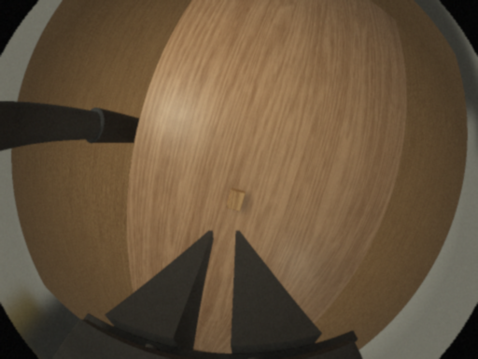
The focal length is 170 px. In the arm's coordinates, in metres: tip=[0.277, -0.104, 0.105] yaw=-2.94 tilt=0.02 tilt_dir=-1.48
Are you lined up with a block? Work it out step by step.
Block: pixel (235, 199)
Going straight down, the gripper lands at: (232, 185)
Gap right in the image ≈ 0.007 m
Gap up in the image ≈ -0.023 m
Image right, in the arm's axes = (cos(yaw), sin(yaw)) = (cos(-2.94), sin(-2.94)) = (-0.980, -0.200)
Image up, in the arm's axes = (-sin(yaw), cos(yaw)) = (0.200, -0.980)
Move = gap right × image right + gap up × image up = 0.007 × (-0.980, -0.200) + (-0.023) × (0.200, -0.980) = (-0.011, 0.021) m
Target = tip + move = (0.277, -0.104) + (-0.011, 0.021) = (0.266, -0.083) m
Distance to move = √((-0.011)² + 0.021²) = 0.024 m
Lined up (within 0.02 m)? 0.024 ≥ 0.02, so no
